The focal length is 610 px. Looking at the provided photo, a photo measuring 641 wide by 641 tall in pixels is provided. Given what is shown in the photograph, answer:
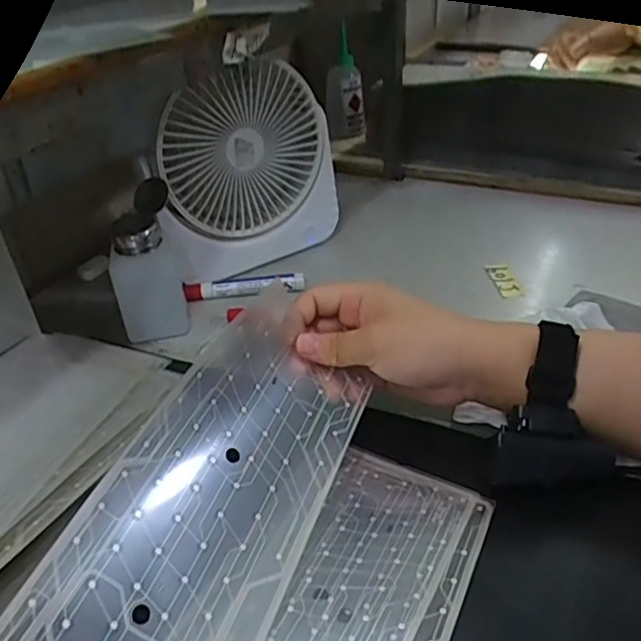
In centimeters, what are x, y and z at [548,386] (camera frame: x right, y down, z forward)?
(13.6, 3.9, 36.2)

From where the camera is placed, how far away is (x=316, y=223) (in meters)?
0.64

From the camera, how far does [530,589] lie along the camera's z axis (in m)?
0.32

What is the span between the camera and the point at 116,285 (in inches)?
19.93

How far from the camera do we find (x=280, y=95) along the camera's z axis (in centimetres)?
55.2

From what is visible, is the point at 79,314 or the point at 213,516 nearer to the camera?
the point at 213,516

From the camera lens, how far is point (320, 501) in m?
0.35

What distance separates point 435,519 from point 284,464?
95 mm

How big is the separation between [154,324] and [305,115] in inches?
9.65

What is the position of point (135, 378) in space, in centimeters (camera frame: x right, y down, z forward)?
(-13.2, 4.1, 43.1)

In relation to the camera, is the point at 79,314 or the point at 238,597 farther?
the point at 79,314

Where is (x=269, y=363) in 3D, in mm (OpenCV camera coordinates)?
(-32, 27, 385)

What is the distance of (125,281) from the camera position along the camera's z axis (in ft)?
1.66

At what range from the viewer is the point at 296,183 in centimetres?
60.8

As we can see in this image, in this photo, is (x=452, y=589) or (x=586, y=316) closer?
(x=452, y=589)

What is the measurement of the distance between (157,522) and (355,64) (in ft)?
2.49

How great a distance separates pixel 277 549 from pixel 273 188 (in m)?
0.37

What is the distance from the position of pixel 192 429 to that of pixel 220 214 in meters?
0.31

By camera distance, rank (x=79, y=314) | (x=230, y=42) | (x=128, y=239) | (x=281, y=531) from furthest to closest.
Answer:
(x=79, y=314) > (x=128, y=239) > (x=230, y=42) > (x=281, y=531)

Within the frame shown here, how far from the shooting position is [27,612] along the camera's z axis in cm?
26.5

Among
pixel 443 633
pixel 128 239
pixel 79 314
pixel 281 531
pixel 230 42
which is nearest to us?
pixel 443 633

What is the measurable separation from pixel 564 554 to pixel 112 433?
0.28 m

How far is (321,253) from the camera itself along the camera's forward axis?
658 millimetres
